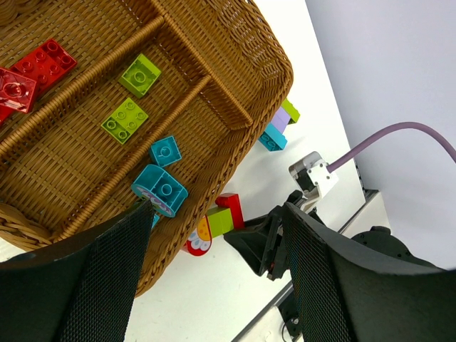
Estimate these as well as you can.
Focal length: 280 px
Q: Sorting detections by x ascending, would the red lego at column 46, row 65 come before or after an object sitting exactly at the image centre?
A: before
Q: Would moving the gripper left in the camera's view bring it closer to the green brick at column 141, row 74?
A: yes
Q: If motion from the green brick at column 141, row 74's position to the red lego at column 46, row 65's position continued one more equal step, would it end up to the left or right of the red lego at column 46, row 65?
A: left
